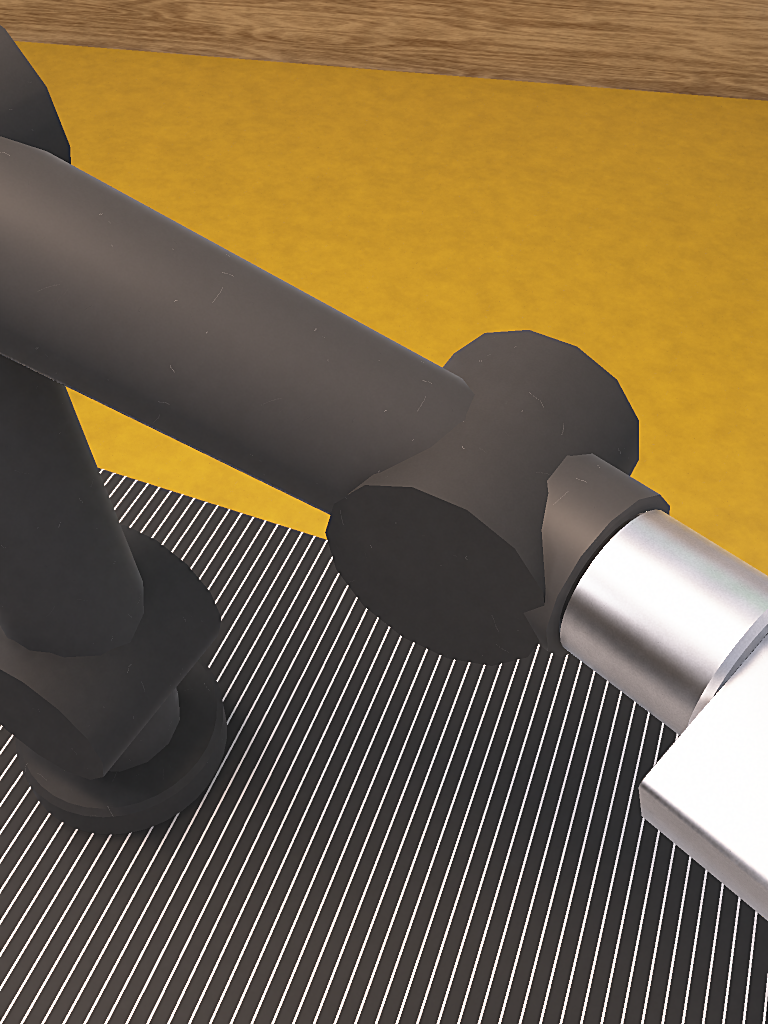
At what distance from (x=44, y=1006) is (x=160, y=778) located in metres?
0.14

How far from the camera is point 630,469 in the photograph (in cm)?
45.0

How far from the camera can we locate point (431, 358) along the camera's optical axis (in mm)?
2222

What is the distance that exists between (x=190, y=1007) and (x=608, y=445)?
0.41 meters

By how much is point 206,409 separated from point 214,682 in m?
0.34

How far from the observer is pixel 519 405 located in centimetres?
40.6

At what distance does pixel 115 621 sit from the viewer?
53.2 centimetres

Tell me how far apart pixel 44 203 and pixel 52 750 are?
345mm

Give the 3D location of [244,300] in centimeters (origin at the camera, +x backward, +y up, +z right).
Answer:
(-37.5, 8.2, -5.4)

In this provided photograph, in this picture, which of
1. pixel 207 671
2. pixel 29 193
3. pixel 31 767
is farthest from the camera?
pixel 207 671

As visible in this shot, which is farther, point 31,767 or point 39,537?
point 31,767

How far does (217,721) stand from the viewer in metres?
0.65

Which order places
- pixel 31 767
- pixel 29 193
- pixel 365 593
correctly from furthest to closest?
pixel 31 767
pixel 365 593
pixel 29 193

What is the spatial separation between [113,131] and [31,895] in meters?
2.71

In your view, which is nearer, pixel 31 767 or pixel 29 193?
pixel 29 193

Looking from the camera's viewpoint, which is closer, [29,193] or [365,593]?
[29,193]

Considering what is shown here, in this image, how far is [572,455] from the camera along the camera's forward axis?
15.84 inches

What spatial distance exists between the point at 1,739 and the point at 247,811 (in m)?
0.18

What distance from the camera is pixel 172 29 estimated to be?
10.378 feet

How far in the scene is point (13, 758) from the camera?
0.67 m

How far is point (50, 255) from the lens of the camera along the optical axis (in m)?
0.35

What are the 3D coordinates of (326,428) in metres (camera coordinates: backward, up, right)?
(-0.383, 0.033, -0.023)

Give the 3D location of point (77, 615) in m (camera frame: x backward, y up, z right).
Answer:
(-0.510, -0.055, -0.162)
